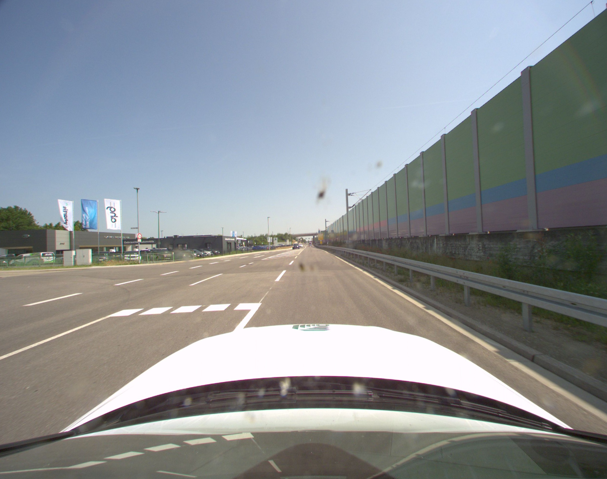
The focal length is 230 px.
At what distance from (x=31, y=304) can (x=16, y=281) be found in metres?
9.19

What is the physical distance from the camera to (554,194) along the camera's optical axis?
5.92m

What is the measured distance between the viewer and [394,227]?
1708 cm

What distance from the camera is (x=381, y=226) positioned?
791 inches

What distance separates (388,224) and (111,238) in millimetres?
69649

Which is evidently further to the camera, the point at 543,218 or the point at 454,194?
the point at 454,194

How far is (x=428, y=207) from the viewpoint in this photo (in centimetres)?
1215

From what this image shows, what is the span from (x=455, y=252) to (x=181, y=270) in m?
15.6

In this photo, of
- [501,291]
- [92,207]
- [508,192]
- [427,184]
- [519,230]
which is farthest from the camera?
[92,207]

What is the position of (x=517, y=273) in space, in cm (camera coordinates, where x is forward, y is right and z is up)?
(584, 539, -91)

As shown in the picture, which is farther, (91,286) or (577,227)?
(91,286)

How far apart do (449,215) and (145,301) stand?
39.7ft

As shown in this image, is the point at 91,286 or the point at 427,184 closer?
the point at 91,286

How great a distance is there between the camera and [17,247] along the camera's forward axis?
1733 inches

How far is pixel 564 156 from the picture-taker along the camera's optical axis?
566 centimetres

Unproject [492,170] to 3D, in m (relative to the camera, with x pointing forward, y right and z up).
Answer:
(7.89, 6.41, 2.33)

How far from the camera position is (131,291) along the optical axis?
26.8 ft

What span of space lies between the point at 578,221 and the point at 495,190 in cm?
262

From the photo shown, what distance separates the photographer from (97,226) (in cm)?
2815

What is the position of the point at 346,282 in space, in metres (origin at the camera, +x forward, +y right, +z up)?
(8.06, 1.38, -1.55)

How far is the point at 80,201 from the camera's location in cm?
2684

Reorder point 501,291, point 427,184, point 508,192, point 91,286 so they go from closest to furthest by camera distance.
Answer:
1. point 501,291
2. point 508,192
3. point 91,286
4. point 427,184

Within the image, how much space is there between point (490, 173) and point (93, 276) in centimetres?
2044
